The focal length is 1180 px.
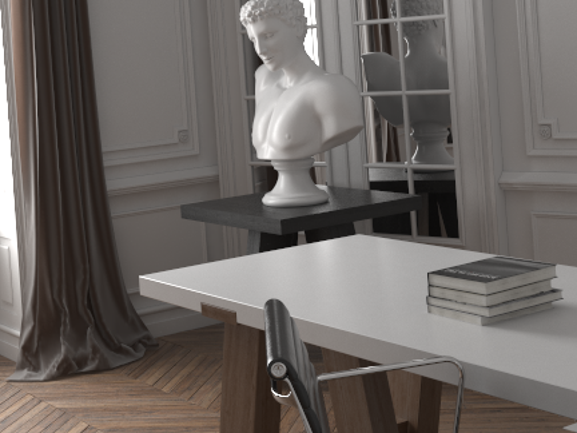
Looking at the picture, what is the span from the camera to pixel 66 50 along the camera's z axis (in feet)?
17.9

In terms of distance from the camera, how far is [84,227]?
5589 millimetres

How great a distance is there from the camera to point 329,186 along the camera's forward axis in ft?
18.4

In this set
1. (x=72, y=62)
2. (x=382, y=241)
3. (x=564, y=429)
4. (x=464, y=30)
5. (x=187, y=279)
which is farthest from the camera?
(x=72, y=62)

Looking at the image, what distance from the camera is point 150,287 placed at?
12.1ft

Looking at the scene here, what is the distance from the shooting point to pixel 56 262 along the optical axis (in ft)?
18.1

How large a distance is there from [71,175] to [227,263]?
1.91 m

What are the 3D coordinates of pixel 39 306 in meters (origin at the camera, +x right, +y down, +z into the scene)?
(-1.16, 0.42, 5.53)

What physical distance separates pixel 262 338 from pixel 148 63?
2.84 meters

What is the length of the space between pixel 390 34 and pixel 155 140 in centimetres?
136

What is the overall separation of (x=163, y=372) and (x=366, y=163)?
4.37 ft

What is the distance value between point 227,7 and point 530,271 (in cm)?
332

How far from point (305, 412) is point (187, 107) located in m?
4.15

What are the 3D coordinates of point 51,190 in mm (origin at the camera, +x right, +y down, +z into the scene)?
(-1108, -118, 5490)

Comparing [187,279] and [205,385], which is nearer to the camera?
[187,279]

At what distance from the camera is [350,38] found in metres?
5.52

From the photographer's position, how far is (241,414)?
3505 millimetres

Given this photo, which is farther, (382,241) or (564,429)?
(564,429)

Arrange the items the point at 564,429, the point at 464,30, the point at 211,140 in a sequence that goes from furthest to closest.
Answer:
the point at 211,140
the point at 464,30
the point at 564,429

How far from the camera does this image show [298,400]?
6.76 feet

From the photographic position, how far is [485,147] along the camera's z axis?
204 inches

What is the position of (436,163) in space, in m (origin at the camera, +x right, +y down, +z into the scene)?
(0.66, -0.24, 5.36)
